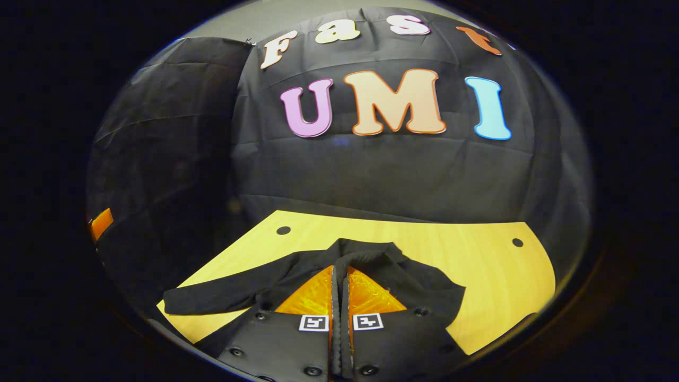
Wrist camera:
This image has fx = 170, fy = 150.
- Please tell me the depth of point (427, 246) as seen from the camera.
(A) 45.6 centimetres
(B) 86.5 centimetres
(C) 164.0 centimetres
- A
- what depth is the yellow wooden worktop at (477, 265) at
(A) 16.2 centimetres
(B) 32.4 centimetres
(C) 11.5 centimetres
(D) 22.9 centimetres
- B
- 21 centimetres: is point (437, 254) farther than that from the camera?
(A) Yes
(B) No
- A
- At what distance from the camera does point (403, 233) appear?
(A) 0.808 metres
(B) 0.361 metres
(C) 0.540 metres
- C
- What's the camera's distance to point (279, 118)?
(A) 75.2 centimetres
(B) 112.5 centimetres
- A
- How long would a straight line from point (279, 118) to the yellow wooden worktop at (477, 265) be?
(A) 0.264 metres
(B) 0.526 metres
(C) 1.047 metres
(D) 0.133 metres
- C
